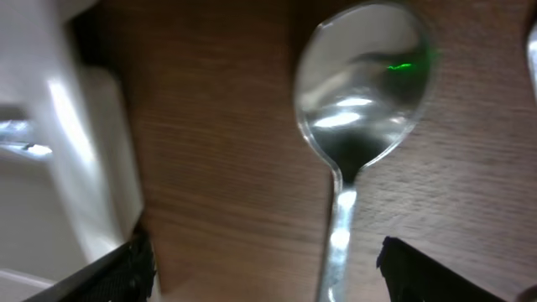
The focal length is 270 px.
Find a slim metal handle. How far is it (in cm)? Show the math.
Pixel: (344, 223)
Edges: (326, 237), (349, 240)
Apparent size = √((349 − 326)² + (240 − 237)²) = 23 px
Real size ≈ 1.1 cm
Depth = focal length × real size ÷ apparent size = 270 × 1.1 ÷ 23 = 12.9 cm
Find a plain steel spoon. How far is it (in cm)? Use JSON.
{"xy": [364, 71], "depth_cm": 9.7}
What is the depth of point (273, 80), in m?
0.105
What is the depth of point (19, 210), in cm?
15.8
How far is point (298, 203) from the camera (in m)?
0.133
